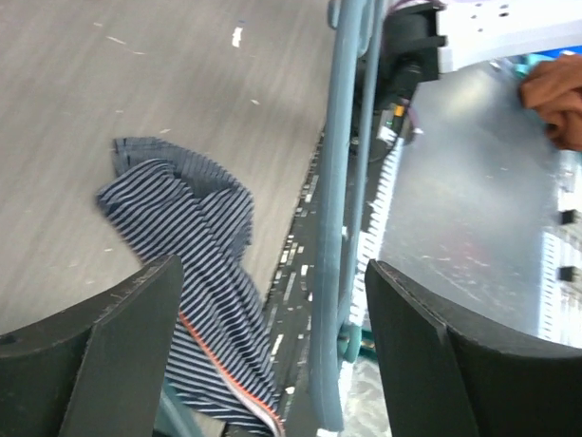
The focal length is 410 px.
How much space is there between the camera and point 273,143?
515 mm

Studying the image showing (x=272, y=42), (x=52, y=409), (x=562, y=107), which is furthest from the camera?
(x=562, y=107)

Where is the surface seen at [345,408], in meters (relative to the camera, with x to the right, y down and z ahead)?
(0.062, 0.219, 0.472)

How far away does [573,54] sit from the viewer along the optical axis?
768mm

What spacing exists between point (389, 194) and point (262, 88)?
22.8 centimetres

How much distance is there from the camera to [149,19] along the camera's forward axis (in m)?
0.472

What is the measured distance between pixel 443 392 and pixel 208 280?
1.115 feet

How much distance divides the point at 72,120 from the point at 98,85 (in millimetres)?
49

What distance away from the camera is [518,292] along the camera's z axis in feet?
2.188

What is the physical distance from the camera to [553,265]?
28.67 inches

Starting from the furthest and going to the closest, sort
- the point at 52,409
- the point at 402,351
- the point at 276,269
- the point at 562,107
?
the point at 562,107 → the point at 276,269 → the point at 402,351 → the point at 52,409

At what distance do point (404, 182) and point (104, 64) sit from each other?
0.420m

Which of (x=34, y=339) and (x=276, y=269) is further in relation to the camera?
(x=276, y=269)

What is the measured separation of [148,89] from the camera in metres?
0.452

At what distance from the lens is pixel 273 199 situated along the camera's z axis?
0.496 metres

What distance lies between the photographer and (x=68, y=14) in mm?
428

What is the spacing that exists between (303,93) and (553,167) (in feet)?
1.821

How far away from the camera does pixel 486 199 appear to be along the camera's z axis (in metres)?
0.683

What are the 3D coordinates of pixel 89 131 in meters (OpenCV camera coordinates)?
(-0.206, -0.089, 0.411)

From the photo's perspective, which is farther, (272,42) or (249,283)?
(272,42)

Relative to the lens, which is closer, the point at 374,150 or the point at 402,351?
the point at 402,351

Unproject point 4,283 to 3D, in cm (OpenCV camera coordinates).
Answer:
(-25.1, 5.7, 34.8)

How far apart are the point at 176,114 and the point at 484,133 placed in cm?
53.9
